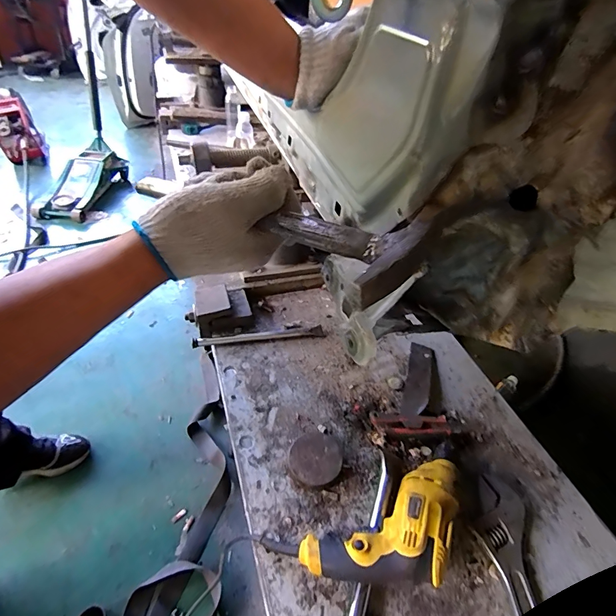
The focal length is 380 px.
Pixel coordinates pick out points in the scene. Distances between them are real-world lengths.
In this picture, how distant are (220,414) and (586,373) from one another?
1.340 m

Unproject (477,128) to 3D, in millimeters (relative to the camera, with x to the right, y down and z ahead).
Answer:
(98, -104, 220)

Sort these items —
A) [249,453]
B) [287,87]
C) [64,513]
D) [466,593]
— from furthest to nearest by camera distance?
[64,513] > [249,453] > [466,593] > [287,87]

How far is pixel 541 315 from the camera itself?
271 millimetres

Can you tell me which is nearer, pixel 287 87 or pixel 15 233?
pixel 287 87

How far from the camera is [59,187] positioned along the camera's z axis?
2.030m

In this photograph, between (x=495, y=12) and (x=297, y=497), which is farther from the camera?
(x=297, y=497)

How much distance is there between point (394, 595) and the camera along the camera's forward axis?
48.1 centimetres

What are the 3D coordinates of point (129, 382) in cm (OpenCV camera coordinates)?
(-59.8, 24.9, 127.7)

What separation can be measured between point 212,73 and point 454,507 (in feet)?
5.758

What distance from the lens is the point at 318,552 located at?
47.2cm

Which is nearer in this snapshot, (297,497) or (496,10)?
(496,10)

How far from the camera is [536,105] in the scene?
8.47 inches

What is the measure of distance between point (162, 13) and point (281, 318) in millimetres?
569

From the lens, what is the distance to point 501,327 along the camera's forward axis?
310 millimetres

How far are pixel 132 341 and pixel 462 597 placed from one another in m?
1.281

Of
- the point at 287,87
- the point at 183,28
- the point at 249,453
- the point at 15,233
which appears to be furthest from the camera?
the point at 15,233

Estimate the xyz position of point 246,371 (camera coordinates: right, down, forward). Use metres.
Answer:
(-0.116, 0.118, 0.716)

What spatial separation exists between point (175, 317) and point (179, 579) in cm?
87.9

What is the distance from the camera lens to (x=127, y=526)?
97.3 cm

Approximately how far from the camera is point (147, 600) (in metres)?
0.863

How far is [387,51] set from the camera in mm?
259

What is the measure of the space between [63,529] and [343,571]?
0.850 meters
